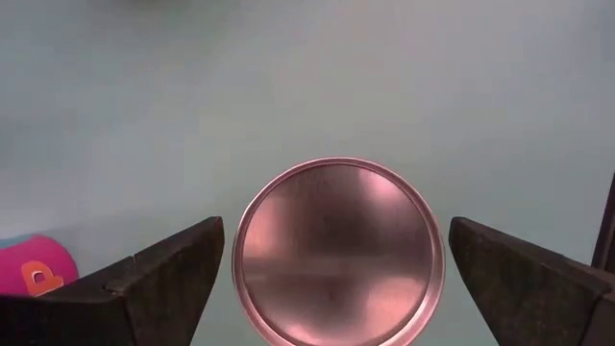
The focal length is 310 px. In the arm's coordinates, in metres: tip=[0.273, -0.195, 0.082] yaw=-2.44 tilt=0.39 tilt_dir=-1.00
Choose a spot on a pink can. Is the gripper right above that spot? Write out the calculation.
Pink can: pixel (35, 271)
Spot straight below the gripper: (319, 211)
Error right in the picture ≈ -0.159 m
Error up in the picture ≈ -0.030 m
Picture right, in the arm's axes = (cos(yaw), sin(yaw)) = (cos(-2.44), sin(-2.44)) = (-0.764, -0.645)
Picture up, in the arm's axes = (-sin(yaw), cos(yaw)) = (0.645, -0.764)
Move = error right × picture right + error up × picture up = -0.159 × (-0.764, -0.645) + (-0.030) × (0.645, -0.764) = (0.102, 0.125) m
Goal = tip + move = (0.273, -0.195) + (0.102, 0.125) = (0.375, -0.070) m
Distance to move = √(0.102² + 0.125²) = 0.161 m
Lined up (within 0.02 m)? 0.161 ≥ 0.02, so no
